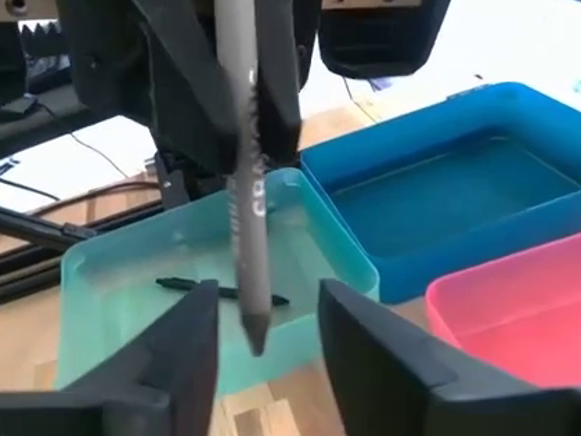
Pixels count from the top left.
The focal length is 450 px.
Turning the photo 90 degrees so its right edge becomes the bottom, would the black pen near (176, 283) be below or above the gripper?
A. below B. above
B
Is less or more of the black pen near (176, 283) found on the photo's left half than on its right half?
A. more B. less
A
